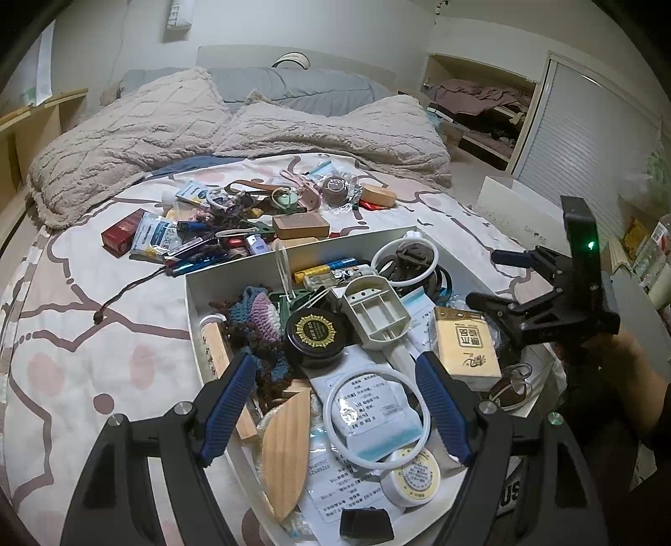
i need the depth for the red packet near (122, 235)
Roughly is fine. 27 cm
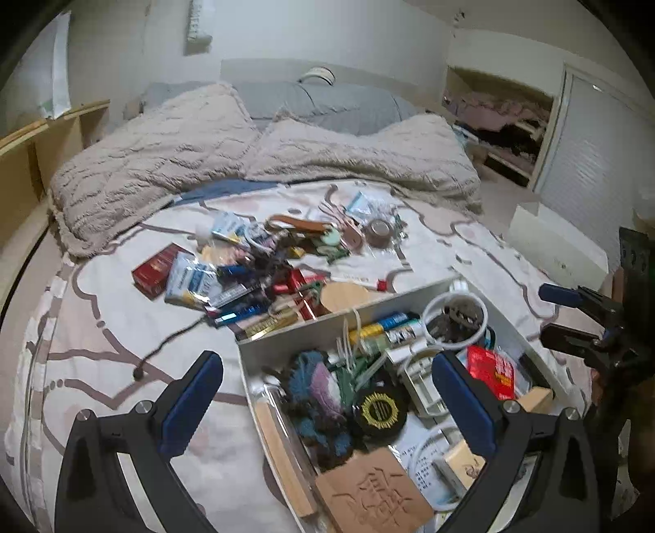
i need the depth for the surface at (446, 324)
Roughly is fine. 26 cm
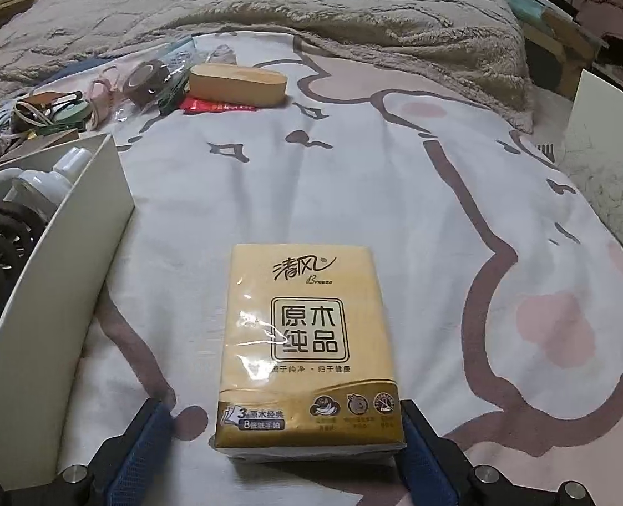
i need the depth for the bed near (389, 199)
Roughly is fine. 18 cm
